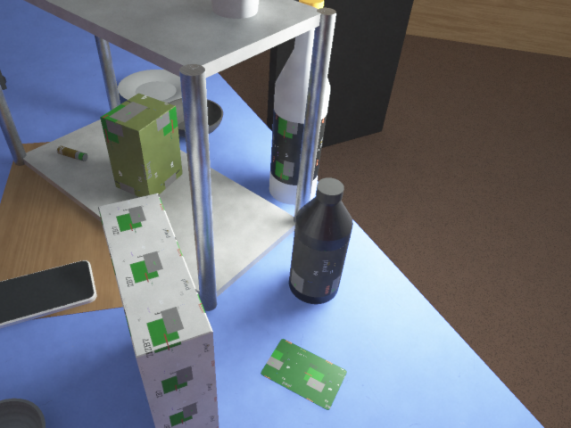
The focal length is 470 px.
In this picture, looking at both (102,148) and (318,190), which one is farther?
(102,148)

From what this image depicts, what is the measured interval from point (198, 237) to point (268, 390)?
0.186 m

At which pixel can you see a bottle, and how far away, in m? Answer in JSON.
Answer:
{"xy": [320, 244], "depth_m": 0.535}

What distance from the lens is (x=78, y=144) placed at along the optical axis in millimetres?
805

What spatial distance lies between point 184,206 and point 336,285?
10.36 inches

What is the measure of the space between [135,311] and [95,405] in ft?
0.758

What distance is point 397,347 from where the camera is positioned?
1.880 feet

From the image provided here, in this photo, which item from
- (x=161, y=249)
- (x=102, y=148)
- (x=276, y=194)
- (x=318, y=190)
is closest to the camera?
(x=161, y=249)

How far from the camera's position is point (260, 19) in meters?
0.471

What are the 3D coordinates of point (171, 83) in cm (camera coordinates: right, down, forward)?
(-24.1, -27.7, 99.8)

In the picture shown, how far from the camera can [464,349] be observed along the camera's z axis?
22.71 inches

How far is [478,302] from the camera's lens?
4.995ft

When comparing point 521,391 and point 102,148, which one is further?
point 521,391

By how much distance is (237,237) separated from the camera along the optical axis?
670 millimetres

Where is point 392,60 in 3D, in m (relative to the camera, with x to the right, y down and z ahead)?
(0.440, -0.637, 1.964)

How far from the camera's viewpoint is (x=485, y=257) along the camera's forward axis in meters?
1.673

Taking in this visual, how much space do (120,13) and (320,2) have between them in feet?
0.776

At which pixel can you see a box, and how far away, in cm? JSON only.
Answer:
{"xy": [143, 144], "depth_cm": 64.4}

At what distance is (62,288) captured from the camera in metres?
0.590
